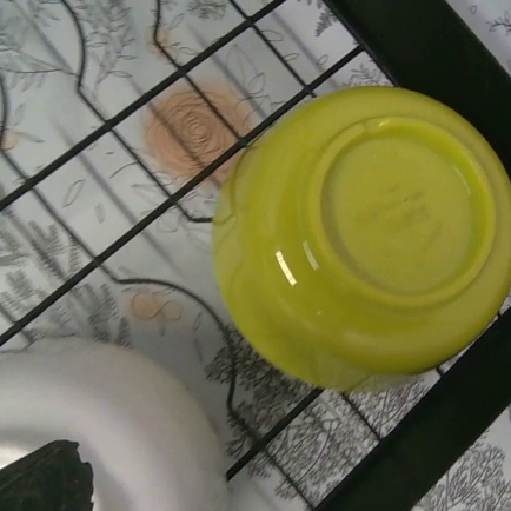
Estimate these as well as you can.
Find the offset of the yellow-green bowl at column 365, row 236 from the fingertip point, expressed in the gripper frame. Right by 1.0 cm, up by 2.1 cm and forward by 7.1 cm.
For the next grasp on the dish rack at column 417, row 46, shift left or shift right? Right.
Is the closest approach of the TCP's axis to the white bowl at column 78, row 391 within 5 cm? No.
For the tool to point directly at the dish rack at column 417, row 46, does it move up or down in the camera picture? Up.
